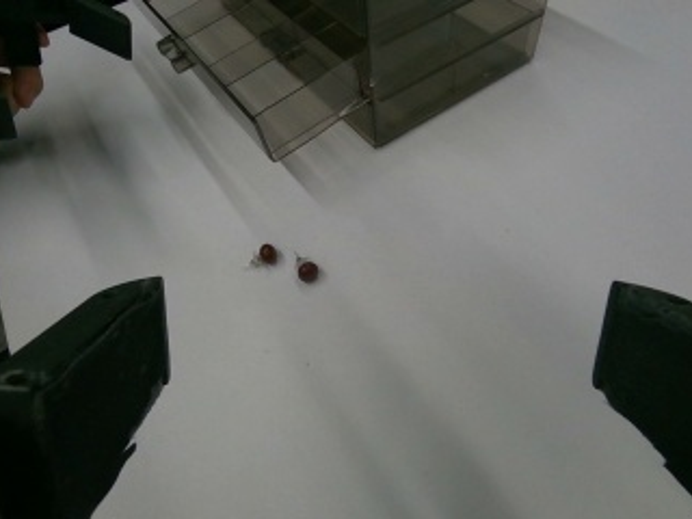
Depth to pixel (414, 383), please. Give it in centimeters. About 21.3cm.
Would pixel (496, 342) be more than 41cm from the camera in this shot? No.
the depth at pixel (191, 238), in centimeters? About 27.6cm.
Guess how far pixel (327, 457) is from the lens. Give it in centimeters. About 20.1cm.
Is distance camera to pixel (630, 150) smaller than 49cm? Yes.
